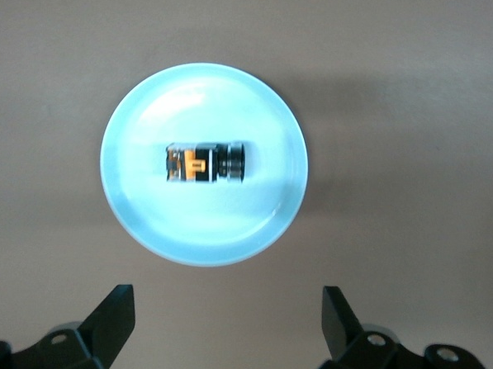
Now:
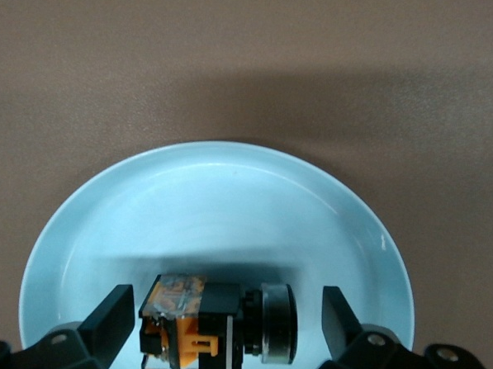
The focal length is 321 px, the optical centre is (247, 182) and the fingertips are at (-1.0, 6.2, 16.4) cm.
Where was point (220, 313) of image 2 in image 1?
[206, 149]
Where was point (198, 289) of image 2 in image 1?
[195, 142]
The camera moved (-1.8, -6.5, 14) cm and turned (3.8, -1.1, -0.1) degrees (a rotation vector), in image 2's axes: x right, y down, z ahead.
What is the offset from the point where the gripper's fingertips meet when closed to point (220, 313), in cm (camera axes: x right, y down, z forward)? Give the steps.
In image 1: (206, 149)
Lens distortion: small
Corrected for the turn = (206, 149) rotated by (-3.8, 1.1, 0.1) degrees = (212, 170)
Parallax in y = 170 − 313 = -143 px
Pixels from centre = 170 − 182 = -12 px
Depth = (focal length × move down − pixels from centre × move ahead) ÷ parallax = (321 × (-6.5) − (-12) × 14) ÷ (-143) = (-2086.5 − (-168)) ÷ (-143) = -1918.5 ÷ (-143) = 13.4 cm
Right of the camera = (x − centre x) × depth ÷ focal length = (220 − 247) × 13.4 ÷ 321 = -1.1 cm
Down from the camera = (y − centre y) × depth ÷ focal length = (313 − 182) × 13.4 ÷ 321 = 5.5 cm
Offset = (right, down, depth) − fingertips = (-1.1, 5.5, 13.4) − (-1.0, 6.2, 16.4) = (-0.1, -0.7, -3.0) cm
Is that point where the fingertips would close? maybe
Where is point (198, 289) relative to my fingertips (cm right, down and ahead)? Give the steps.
In image 1: (195, 142)
Lens distortion: small
Corrected for the turn = (195, 142) rotated by (-3.8, 1.1, 0.1) degrees = (202, 163)
Parallax in y = 163 − 289 = -126 px
Pixels from centre = 163 − 182 = -19 px
Depth = (focal length × move down − pixels from centre × move ahead) ÷ parallax = (321 × (-6.5) − (-19) × 14) ÷ (-126) = (-2086.5 − (-266)) ÷ (-126) = -1820.5 ÷ (-126) = 14.4 cm
Right of the camera = (x − centre x) × depth ÷ focal length = (198 − 247) × 14.4 ÷ 321 = -2.2 cm
Down from the camera = (y − centre y) × depth ÷ focal length = (289 − 182) × 14.4 ÷ 321 = 4.8 cm
Offset = (right, down, depth) − fingertips = (-2.2, 4.8, 14.4) − (-1.0, 6.2, 16.4) = (-1.2, -1.4, -2.0) cm
Is that point where the fingertips would close? maybe
